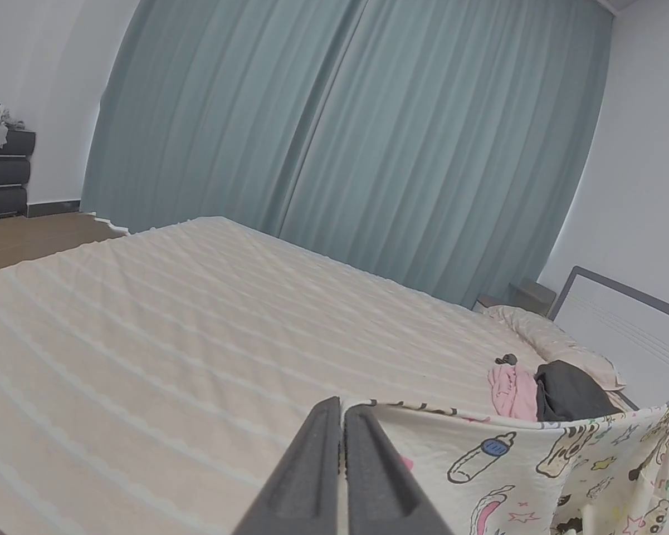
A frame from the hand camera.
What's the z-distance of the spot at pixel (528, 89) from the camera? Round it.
Around 1.4 meters
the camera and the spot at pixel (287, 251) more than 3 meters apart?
No
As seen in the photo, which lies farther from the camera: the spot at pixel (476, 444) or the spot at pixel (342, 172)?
The spot at pixel (342, 172)
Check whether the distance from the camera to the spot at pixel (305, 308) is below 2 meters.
Yes
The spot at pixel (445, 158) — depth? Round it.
Around 1.5 meters
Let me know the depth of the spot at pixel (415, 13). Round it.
Around 1.3 meters
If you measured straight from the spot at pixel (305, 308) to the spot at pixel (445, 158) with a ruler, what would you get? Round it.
Around 1.3 meters
